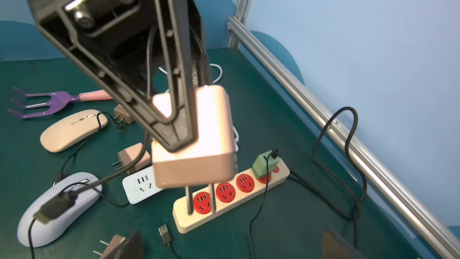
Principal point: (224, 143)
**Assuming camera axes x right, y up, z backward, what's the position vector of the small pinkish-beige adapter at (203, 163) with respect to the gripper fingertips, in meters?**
(-0.018, 0.037, -0.006)

